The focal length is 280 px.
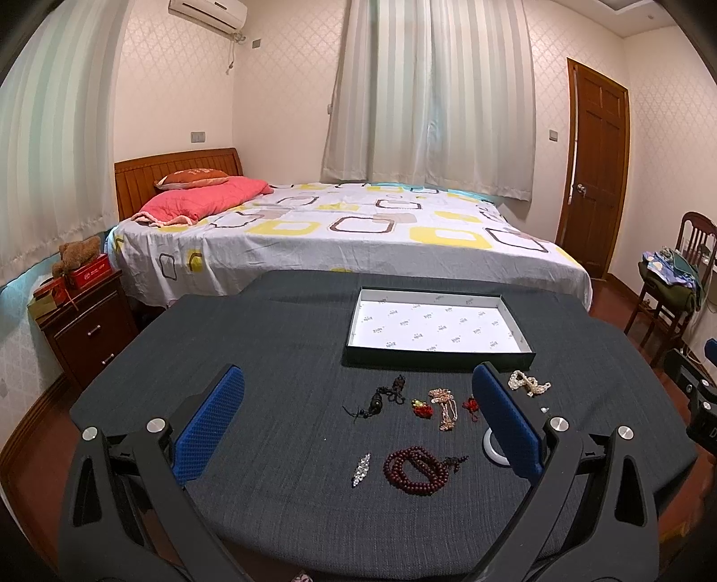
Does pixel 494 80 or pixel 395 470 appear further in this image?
pixel 494 80

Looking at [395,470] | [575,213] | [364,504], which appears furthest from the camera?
[575,213]

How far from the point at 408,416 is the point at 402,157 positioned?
1.93 metres

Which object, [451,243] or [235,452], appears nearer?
[235,452]

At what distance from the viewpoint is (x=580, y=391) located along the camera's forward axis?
338 mm

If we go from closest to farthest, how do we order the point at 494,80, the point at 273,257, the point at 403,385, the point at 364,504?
the point at 364,504
the point at 403,385
the point at 273,257
the point at 494,80

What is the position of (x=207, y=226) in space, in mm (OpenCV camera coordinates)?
(-623, -259, 992)

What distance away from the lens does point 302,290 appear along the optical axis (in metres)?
0.68

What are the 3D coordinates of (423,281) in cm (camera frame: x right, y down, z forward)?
(17.4, -2.2, 73.1)

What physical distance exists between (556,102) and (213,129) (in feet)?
9.33

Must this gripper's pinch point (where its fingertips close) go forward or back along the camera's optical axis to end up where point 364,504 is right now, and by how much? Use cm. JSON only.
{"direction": "forward", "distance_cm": 9.8}

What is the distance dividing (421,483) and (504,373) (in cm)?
24.7

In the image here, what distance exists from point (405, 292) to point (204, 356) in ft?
1.41

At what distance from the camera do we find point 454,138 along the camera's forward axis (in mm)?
1724

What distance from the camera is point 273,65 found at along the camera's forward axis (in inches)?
66.26

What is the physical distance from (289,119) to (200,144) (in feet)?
2.47

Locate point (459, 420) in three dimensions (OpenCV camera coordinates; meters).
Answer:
(0.137, 0.178, 0.329)

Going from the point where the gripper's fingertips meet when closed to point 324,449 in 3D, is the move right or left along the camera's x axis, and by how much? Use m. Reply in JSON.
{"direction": "left", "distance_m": 0.042}

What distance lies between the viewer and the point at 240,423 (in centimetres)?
31.6

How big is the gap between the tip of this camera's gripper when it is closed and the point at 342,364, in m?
0.32

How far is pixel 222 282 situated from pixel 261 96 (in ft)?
6.25

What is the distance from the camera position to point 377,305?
1.938 feet

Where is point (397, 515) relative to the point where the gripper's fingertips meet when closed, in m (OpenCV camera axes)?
(0.040, 0.202, 0.085)

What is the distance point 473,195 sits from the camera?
6.209 ft

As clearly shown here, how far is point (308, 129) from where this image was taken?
1940 millimetres

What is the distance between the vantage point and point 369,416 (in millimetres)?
342
